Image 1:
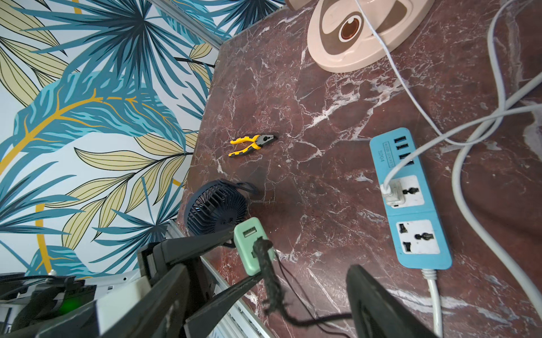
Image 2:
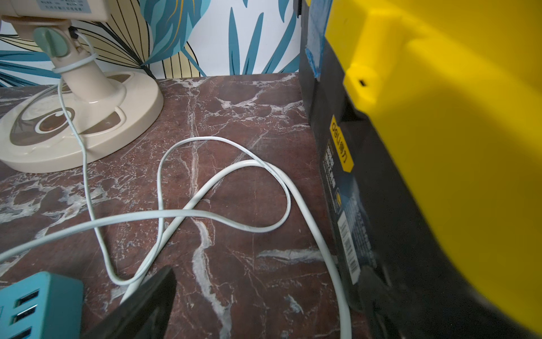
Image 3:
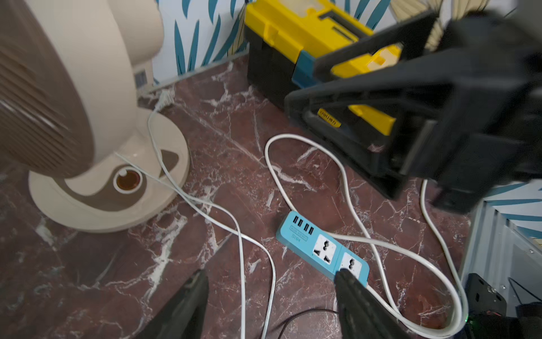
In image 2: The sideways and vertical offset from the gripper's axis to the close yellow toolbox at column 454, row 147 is fifty-one millimetres right and sixty-nine millimetres up.
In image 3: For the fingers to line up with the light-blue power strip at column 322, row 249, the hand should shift eighty-six millimetres right.
